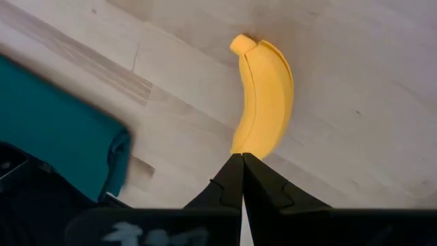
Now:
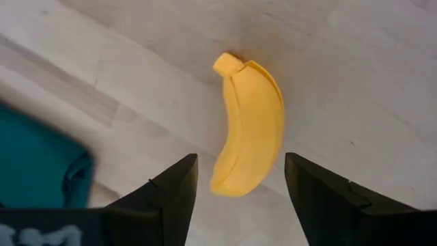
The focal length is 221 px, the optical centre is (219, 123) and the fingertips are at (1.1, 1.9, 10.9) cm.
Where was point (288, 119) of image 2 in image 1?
[299, 92]
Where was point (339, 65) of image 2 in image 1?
[342, 40]
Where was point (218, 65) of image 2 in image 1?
[234, 44]
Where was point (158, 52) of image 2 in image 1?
[185, 39]
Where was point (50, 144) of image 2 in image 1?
[97, 121]
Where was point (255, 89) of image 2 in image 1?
[266, 64]
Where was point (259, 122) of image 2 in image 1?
[270, 93]
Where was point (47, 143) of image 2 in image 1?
[94, 120]
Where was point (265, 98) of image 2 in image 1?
[275, 71]
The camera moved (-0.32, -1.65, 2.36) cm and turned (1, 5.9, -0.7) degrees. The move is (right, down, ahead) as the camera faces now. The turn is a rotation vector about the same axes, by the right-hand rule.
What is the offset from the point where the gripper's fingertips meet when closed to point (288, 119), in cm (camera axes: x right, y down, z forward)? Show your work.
In image 1: (299, 92)
Lens distortion: small
Corrected for the turn = (299, 92) rotated by (-1, -5.9, 0.7) degrees = (274, 98)
Disparity in y = 98 − 119 = -21 px
Pixels from centre = 98 − 123 = -25 px
Depth = (focal length × move down − pixels from centre × move ahead) ÷ disparity = (221 × (-1.65) − (-25) × 2.36) ÷ (-21) = (-364.65 − (-59)) ÷ (-21) = -305.65 ÷ (-21) = 14.6 cm
Right of the camera = (x − centre x) × depth ÷ focal length = (288 − 219) × 14.6 ÷ 221 = 4.6 cm
Down from the camera = (y − centre y) × depth ÷ focal length = (119 − 123) × 14.6 ÷ 221 = -0.3 cm
From the fingertips = (right, down, depth) − fingertips = (4.6, -0.3, 14.6) − (1.1, 1.9, 10.9) = (3.5, -2.2, 3.7) cm
Would the fingertips close on that exact spot? no
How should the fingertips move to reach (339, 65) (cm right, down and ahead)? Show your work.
In image 1: (342, 40)
Lens distortion: small
Corrected for the turn = (342, 40) rotated by (-1, -5.9, 0.7) degrees = (314, 50)
Disparity in x = 314 − 339 = -25 px
Pixels from centre = 314 − 219 = 95 px
Depth = (focal length × move right − pixels from centre × move ahead) ÷ disparity = (221 × (-0.32) − 95 × 2.36) ÷ (-25) = (-70.72 − 224.2) ÷ (-25) = -294.92 ÷ (-25) = 11.8 cm
Right of the camera = (x − centre x) × depth ÷ focal length = (339 − 219) × 11.8 ÷ 221 = 6.4 cm
Down from the camera = (y − centre y) × depth ÷ focal length = (65 − 123) × 11.8 ÷ 221 = -3.1 cm
From the fingertips = (right, down, depth) − fingertips = (6.4, -3.1, 11.8) − (1.1, 1.9, 10.9) = (5.3, -5.0, 0.9) cm
Would the fingertips close on that exact spot? no
